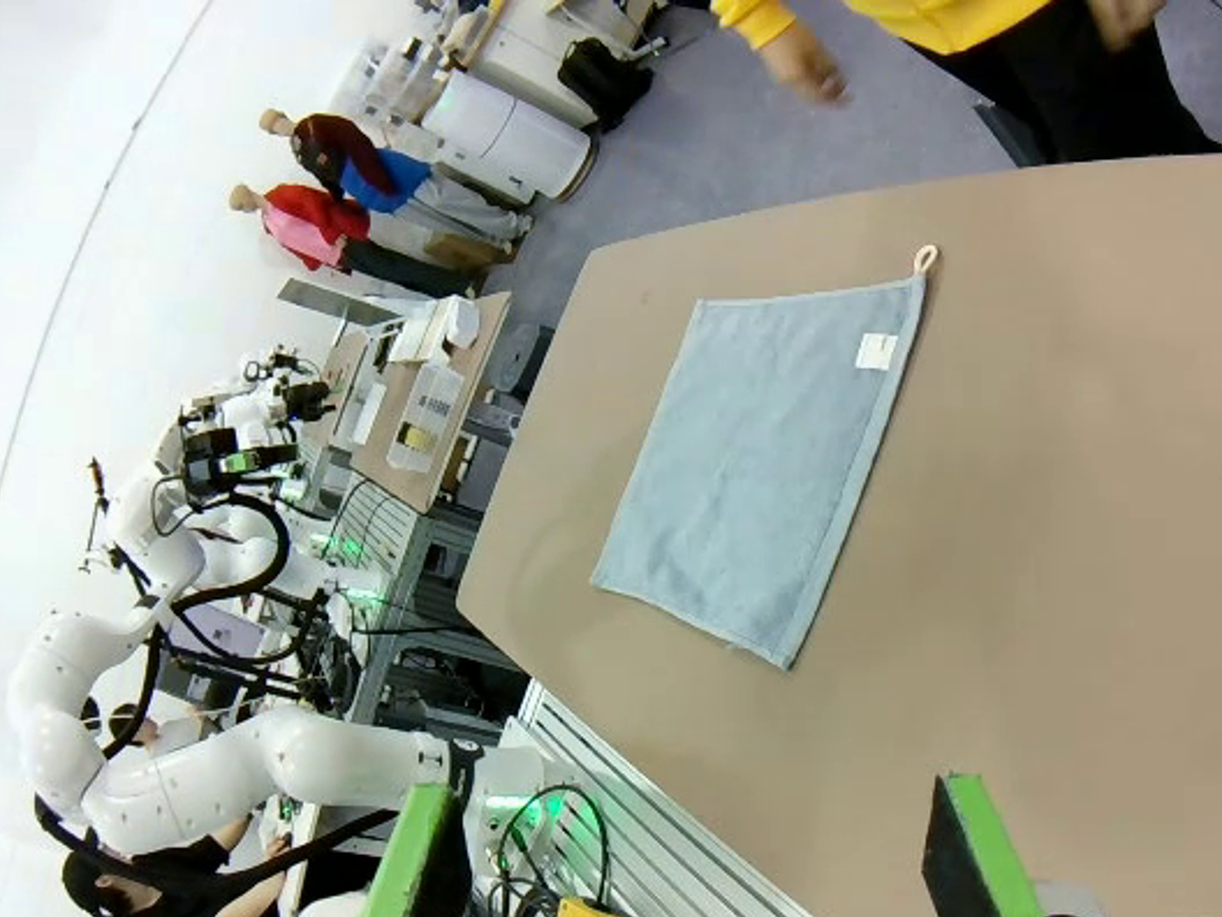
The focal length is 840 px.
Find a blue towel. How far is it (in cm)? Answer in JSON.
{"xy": [741, 499], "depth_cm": 76.6}
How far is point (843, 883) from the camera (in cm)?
54.9
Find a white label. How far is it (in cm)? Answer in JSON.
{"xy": [875, 357], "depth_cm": 67.2}
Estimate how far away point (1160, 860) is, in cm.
38.2
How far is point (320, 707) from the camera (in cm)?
227.3
